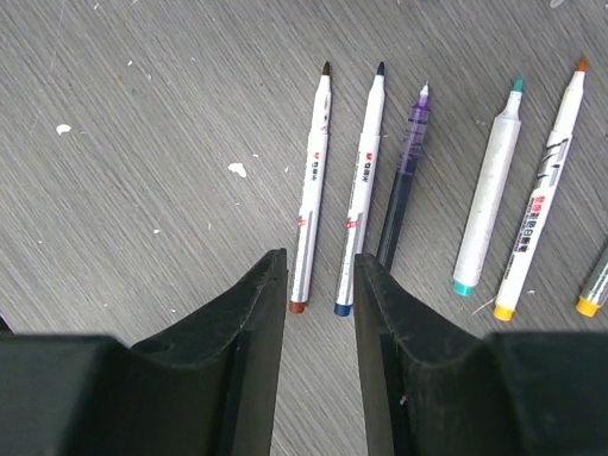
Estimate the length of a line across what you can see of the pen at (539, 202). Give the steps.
Real span ≈ 13.3 cm
Edge pixels: (500, 319), (586, 62)
Apparent span = √((586 − 500)² + (319 − 62)²) = 271 px
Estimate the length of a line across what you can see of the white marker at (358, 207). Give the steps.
Real span ≈ 13.5 cm
Edge pixels: (341, 316), (382, 63)
Apparent span = √((382 − 341)² + (316 − 63)²) = 256 px
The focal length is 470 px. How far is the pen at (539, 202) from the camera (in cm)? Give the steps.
Depth = focal length × real span / apparent span = 470 × 13.3 / 271 = 23.1 cm
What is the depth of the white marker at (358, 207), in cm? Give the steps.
Depth = focal length × real span / apparent span = 470 × 13.5 / 256 = 24.8 cm
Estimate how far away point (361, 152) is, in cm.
23.8
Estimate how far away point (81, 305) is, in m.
0.289
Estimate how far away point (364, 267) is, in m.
0.125
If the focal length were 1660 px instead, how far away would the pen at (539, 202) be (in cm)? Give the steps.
Depth = focal length × real span / apparent span = 1660 × 13.3 / 271 = 81.5 cm
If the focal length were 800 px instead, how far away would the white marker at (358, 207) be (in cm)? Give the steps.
Depth = focal length × real span / apparent span = 800 × 13.5 / 256 = 42.2 cm
